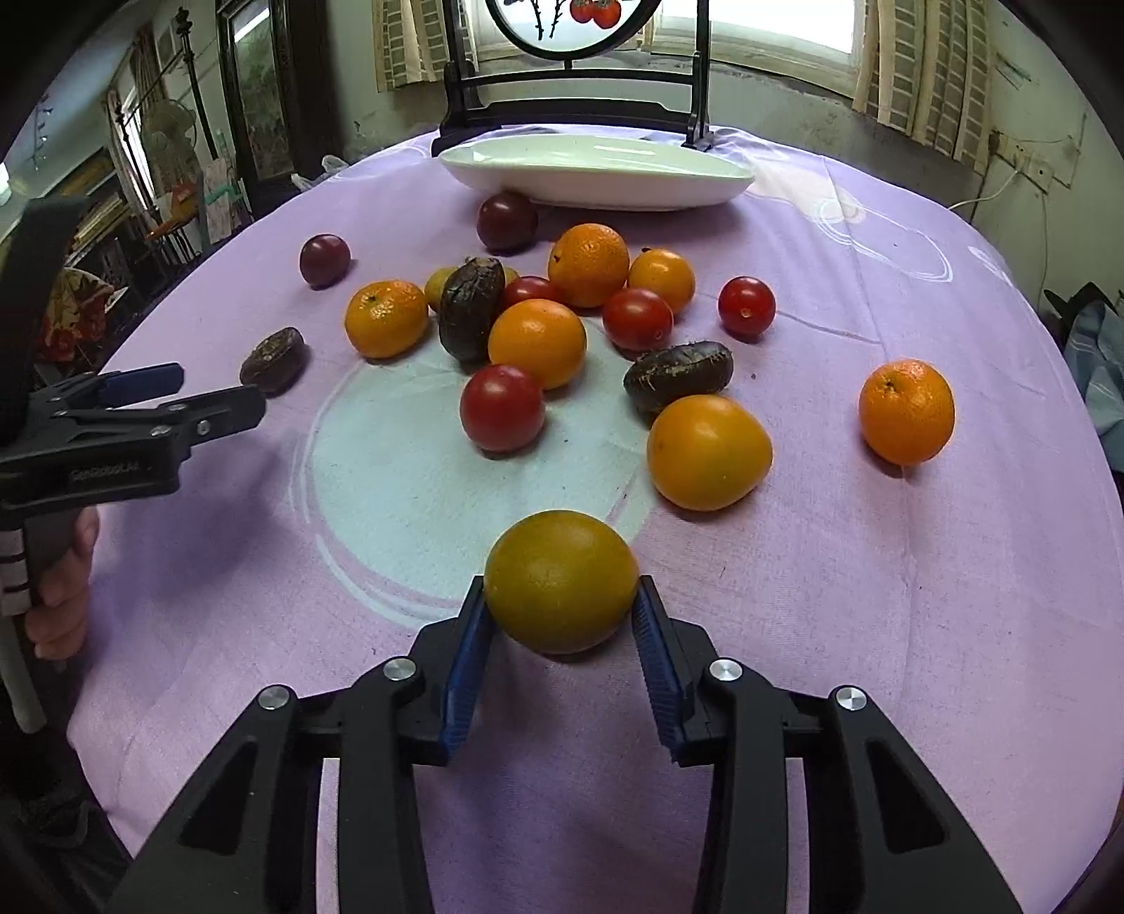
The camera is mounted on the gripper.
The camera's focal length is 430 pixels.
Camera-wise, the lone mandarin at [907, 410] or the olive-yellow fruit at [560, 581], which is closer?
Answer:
I'd say the olive-yellow fruit.
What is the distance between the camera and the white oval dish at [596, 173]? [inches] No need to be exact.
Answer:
I'd estimate 8 in.
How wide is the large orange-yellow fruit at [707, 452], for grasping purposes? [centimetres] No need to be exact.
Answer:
It measures about 4 cm.
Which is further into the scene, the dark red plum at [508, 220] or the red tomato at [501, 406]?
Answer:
The dark red plum, I'd say.
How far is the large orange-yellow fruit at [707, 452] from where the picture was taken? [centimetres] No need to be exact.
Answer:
The depth is 12 cm.
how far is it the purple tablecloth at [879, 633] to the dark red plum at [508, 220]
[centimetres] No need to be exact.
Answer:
Straight line: 28 cm.
